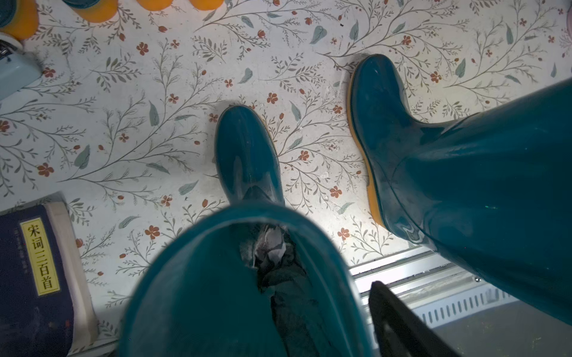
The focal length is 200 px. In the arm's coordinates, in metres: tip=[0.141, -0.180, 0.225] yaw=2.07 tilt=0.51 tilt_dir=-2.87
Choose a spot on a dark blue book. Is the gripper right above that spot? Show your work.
Dark blue book: at (48, 322)
Spot straight below the gripper: (269, 217)
Offset right in the picture ≈ -0.286 m
Offset up in the picture ≈ -0.119 m
Picture right, in the arm's axes = (cos(yaw), sin(yaw)) = (cos(2.07), sin(2.07)) = (-0.479, 0.878)
Picture up, in the arm's axes = (-sin(yaw), cos(yaw)) = (-0.878, -0.479)
Move = offset right × picture right + offset up × picture up = -0.286 × (-0.479, 0.878) + (-0.119) × (-0.878, -0.479) = (0.241, -0.194) m
Target = tip + move = (0.141, -0.180) + (0.241, -0.194) = (0.382, -0.374) m
Distance to move = √(0.241² + (-0.194)²) = 0.309 m
Lined up (within 0.02 m)? 0.309 ≥ 0.02, so no
